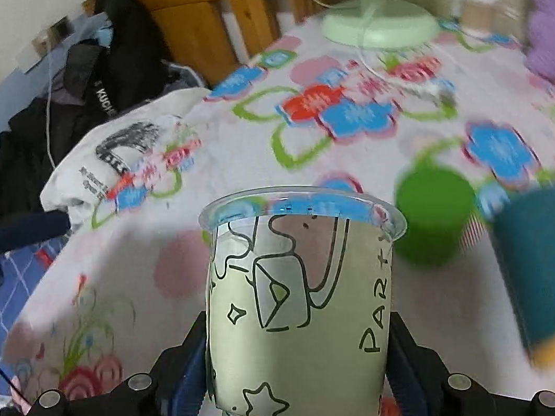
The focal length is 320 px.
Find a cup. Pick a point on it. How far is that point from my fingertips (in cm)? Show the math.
Where the fingertips would meet: at (301, 325), depth: about 12.9 cm
Cup: at (300, 271), depth: about 8.3 cm
Forward = object depth - fingertip depth = 8.3 - 12.9 = -4.6 cm
Right of the fingertips: about -0.1 cm
Down from the fingertips: about -2.7 cm
Total distance = sqrt(forward^2 + right^2 + down^2) = sqrt((-4.6)^2 + (-0.1)^2 + (-2.7)^2) = 5.3 cm
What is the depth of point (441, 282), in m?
0.19
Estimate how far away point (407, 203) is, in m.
0.17
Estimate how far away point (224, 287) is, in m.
0.09
